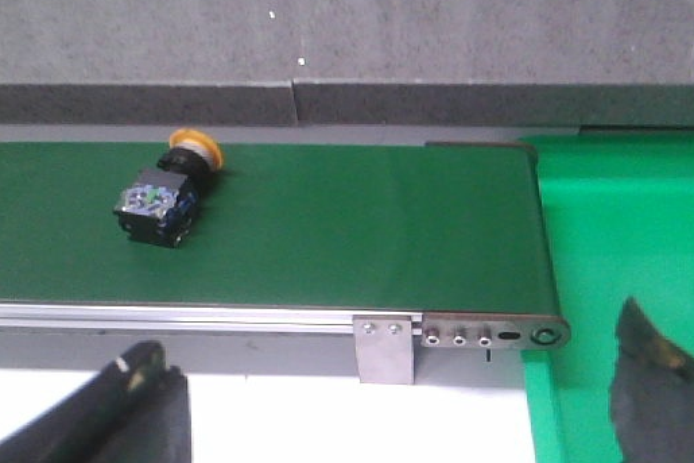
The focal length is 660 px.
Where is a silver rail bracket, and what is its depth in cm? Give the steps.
Pixel: (383, 338)
Edges: (356, 349), (413, 349)
Apparent size = 413 - 356 = 57 px
Real size ≈ 3.3 cm
Distance from the camera = focal length * real size / apparent size = 660 * 3.3 / 57 = 38.2 cm
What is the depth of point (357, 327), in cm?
37.3
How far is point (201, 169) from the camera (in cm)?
44.2
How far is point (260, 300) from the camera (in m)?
0.380
